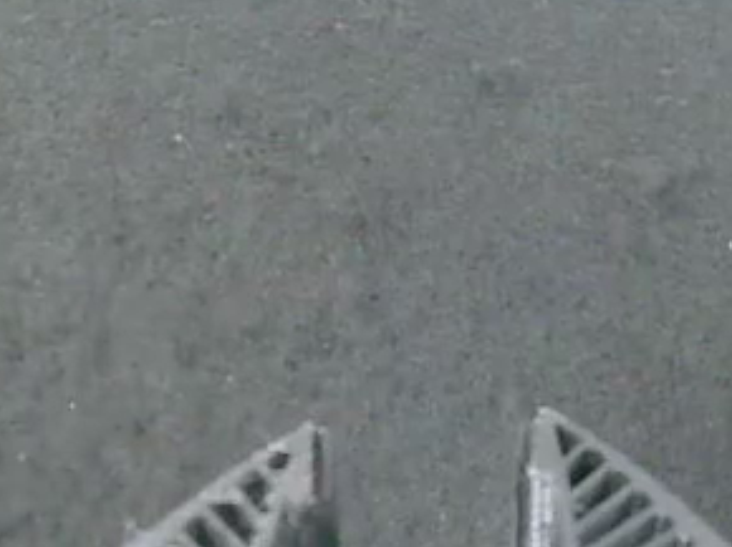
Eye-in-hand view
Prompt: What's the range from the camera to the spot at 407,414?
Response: ~22.2 cm

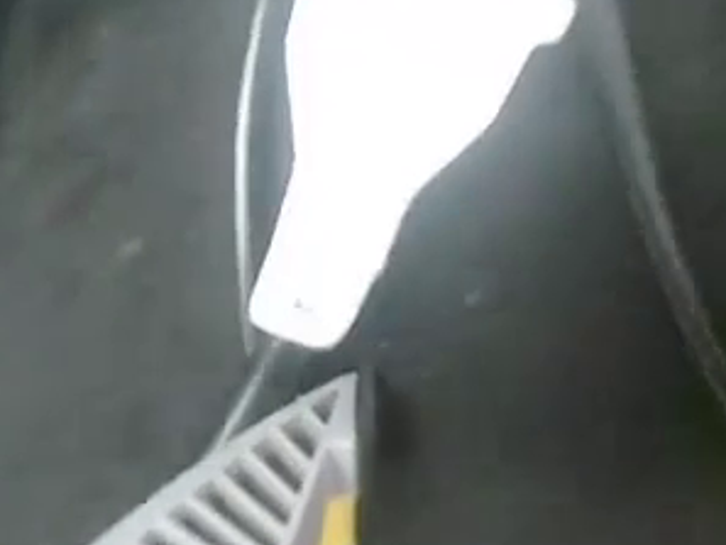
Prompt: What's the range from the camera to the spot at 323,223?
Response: ~11.5 cm

